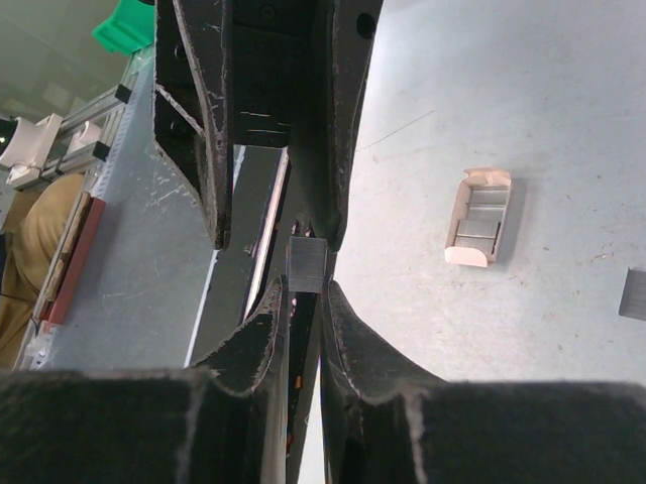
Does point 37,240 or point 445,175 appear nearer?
point 445,175

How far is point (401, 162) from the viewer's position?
14.19 inches

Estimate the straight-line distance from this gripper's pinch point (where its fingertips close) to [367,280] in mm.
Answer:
195

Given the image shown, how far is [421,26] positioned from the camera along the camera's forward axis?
40.4 centimetres

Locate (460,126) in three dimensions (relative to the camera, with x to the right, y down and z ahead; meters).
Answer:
(0.106, -0.089, 0.339)

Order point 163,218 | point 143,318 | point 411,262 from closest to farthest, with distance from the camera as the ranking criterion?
1. point 411,262
2. point 143,318
3. point 163,218

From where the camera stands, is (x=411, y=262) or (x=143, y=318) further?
(x=143, y=318)

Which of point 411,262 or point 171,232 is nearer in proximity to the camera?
point 411,262

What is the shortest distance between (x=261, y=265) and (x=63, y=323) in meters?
0.407

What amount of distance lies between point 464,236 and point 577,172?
3.06 inches

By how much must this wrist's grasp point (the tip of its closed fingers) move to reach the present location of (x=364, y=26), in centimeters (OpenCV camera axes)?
(2.1, -9.5, 0.8)

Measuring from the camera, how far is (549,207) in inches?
10.90

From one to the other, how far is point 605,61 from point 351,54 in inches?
9.00

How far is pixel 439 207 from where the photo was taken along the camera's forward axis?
1.062 feet

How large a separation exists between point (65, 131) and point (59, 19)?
0.764 meters

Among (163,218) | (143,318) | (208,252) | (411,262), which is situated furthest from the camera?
(163,218)

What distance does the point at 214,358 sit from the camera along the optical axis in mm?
84

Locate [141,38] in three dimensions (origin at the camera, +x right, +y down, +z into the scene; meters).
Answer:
(-0.343, -0.385, 0.808)

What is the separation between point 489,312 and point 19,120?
3.471 feet

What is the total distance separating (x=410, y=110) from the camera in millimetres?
375

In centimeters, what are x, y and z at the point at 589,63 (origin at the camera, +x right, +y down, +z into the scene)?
(17.9, -12.0, 29.5)

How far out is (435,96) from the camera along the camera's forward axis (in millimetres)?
365

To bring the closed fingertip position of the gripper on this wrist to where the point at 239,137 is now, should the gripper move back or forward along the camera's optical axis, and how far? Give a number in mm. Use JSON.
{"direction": "forward", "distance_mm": 45}

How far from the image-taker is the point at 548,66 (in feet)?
1.024

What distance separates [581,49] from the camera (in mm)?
301

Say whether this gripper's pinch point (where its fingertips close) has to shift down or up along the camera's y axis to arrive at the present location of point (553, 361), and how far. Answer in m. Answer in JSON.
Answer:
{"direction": "down", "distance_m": 0.050}

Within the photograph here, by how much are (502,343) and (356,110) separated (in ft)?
0.603
